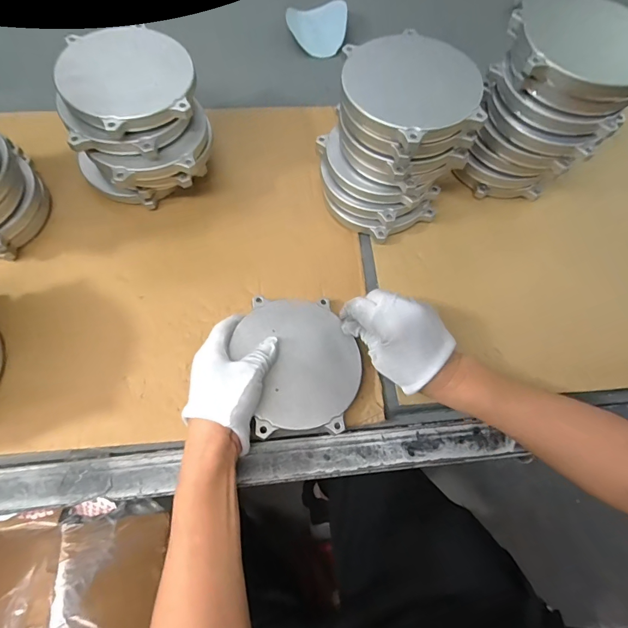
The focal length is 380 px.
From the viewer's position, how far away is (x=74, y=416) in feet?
1.224

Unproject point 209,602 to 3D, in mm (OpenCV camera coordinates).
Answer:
(-70, 195, 260)

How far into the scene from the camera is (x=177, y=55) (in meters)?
0.399

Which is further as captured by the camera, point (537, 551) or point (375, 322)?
point (537, 551)

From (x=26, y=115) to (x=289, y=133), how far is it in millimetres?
361

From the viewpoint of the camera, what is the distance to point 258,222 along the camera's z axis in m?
0.468

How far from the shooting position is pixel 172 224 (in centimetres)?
46.3

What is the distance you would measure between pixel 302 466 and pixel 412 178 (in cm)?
30.7

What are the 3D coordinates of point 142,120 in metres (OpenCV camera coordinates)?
(-0.165, -0.186, 0.370)

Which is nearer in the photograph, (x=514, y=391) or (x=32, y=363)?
(x=514, y=391)

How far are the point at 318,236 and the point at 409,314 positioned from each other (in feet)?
0.572

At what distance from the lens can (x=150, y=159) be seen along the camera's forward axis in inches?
15.69

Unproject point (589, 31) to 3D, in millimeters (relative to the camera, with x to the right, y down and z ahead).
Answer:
(313, -321, 437)

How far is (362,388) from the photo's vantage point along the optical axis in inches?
15.55

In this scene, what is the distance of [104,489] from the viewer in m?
0.345

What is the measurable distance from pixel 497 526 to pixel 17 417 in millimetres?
1193

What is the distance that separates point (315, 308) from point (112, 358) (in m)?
0.216

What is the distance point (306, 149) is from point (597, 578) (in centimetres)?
125.4

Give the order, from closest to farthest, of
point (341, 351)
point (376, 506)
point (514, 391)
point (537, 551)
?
point (514, 391) < point (341, 351) < point (376, 506) < point (537, 551)

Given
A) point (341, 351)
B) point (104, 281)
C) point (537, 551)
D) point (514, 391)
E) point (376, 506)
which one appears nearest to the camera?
point (514, 391)

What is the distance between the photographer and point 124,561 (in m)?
0.454

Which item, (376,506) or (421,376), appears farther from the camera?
(376,506)

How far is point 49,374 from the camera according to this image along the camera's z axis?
1.274 feet
